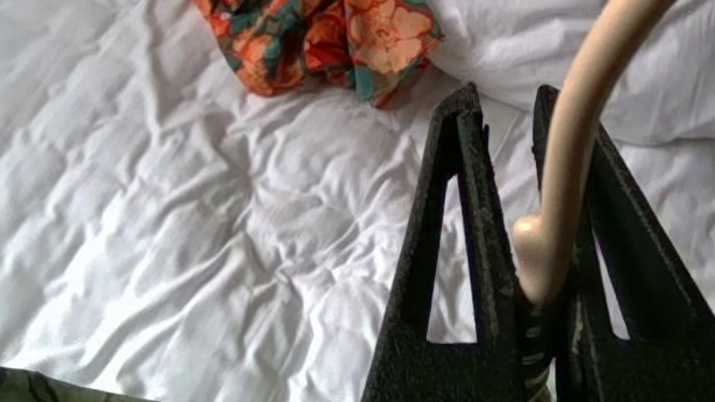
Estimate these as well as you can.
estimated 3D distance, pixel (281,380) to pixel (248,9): 429 millimeters
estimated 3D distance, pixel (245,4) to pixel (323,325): 391 millimeters
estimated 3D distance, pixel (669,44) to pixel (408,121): 312 millimeters
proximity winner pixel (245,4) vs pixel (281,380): Pixel (281,380)
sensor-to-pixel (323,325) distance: 746 millimeters
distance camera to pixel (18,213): 787 millimeters
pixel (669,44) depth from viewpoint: 794 millimeters
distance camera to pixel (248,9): 889 millimeters
